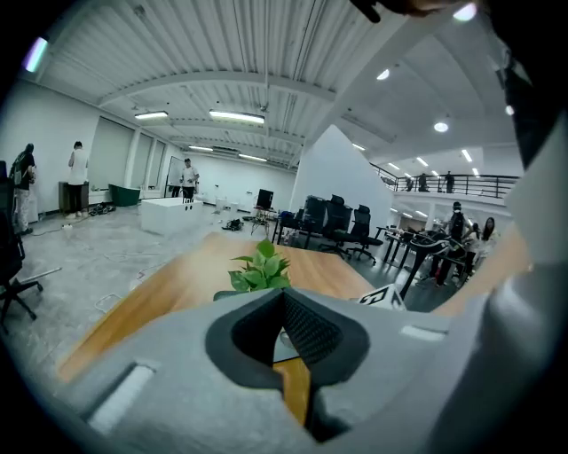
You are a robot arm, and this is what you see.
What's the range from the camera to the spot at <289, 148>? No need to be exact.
about 4.5 m
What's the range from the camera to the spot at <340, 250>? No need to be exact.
about 2.5 m
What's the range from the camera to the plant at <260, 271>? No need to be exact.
about 0.3 m
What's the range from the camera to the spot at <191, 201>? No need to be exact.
about 3.0 m
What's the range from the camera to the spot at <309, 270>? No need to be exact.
about 0.7 m
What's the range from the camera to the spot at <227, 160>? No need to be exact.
about 5.0 m
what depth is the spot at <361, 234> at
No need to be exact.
about 2.9 m
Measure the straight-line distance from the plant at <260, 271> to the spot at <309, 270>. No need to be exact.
about 0.5 m
